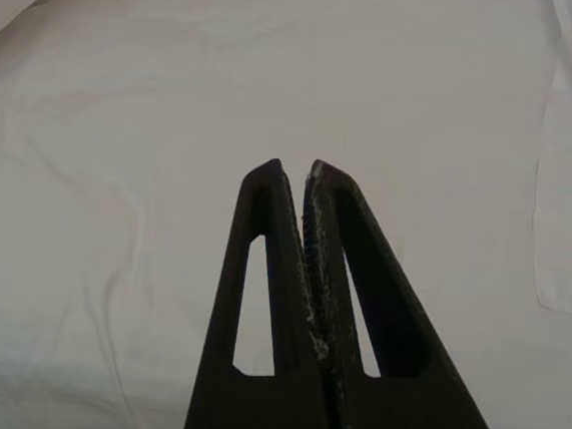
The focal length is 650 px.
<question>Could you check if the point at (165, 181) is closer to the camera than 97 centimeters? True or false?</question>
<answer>True.</answer>
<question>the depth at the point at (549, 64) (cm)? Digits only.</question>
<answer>60.9</answer>
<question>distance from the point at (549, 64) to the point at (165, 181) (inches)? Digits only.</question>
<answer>14.6</answer>
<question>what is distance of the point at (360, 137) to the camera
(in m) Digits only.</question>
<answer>0.537</answer>
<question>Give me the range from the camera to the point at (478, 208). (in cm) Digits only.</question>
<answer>47.3</answer>
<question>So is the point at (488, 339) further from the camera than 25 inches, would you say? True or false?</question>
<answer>False.</answer>
